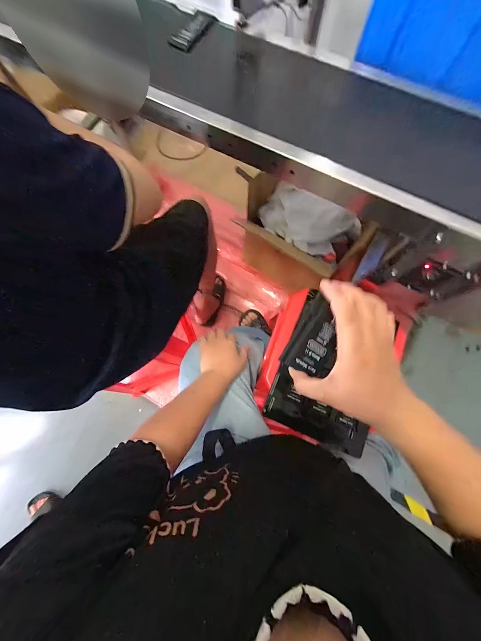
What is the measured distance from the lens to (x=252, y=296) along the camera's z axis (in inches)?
44.27

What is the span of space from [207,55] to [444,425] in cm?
70.4

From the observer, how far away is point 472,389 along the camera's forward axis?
111.9 centimetres

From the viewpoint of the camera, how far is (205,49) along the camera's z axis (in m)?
0.447

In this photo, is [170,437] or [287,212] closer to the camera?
[170,437]

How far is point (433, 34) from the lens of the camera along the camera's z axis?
44.5 cm

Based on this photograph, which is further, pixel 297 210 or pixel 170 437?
pixel 297 210

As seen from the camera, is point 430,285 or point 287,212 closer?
point 430,285

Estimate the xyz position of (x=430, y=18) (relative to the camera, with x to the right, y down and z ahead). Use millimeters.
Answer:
(353, -559, 435)

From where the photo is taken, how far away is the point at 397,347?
1.919 feet

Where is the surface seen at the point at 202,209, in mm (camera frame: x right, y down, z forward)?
(-112, -330, 696)

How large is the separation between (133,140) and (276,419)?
1412 mm

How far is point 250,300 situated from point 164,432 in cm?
87.2

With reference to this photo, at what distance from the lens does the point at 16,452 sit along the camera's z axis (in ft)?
6.134

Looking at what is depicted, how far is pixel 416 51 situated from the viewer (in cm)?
47.0

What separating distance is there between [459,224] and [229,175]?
3.867 feet

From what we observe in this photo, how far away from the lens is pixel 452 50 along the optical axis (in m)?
0.447

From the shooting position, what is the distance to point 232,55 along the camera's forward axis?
1.506 feet

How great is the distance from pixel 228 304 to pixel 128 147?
3.009 ft

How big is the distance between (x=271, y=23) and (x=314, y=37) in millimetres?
197

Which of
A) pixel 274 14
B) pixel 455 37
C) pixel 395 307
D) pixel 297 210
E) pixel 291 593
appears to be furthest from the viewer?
pixel 395 307

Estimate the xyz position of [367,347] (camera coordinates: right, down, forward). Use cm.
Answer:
(12.0, 2.6, 22.1)

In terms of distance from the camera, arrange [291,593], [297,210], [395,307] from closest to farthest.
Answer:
1. [291,593]
2. [297,210]
3. [395,307]
